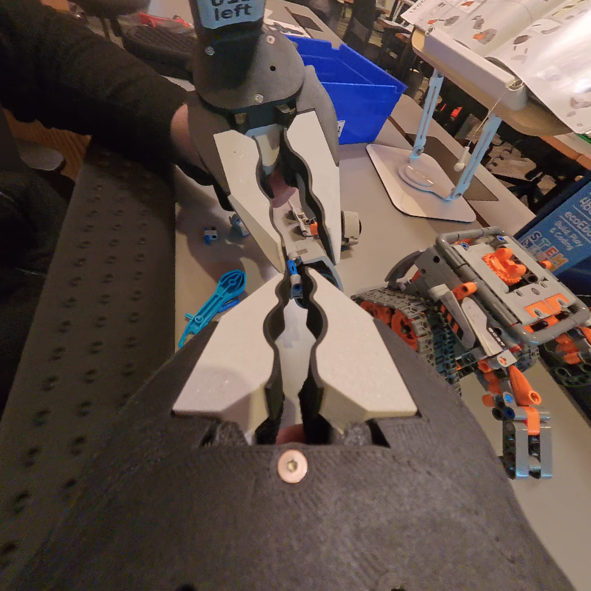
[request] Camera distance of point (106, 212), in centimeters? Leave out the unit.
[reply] 25.6
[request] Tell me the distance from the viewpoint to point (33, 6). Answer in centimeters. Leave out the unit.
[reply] 24.0
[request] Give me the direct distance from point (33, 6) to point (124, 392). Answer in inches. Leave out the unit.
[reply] 14.9
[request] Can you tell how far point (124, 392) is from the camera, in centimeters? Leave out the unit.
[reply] 17.4
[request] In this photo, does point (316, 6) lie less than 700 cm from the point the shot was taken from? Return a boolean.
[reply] true
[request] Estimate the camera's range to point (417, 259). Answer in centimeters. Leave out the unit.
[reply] 21.0
